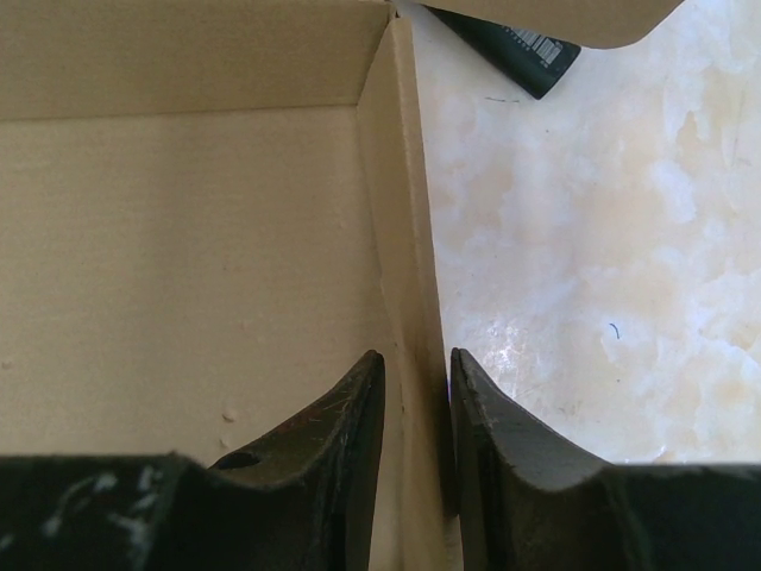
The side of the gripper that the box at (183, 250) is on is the left.
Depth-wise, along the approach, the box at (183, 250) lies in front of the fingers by 4.2 cm.
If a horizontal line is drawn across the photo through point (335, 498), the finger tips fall above it.
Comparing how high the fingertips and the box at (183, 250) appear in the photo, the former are lower.
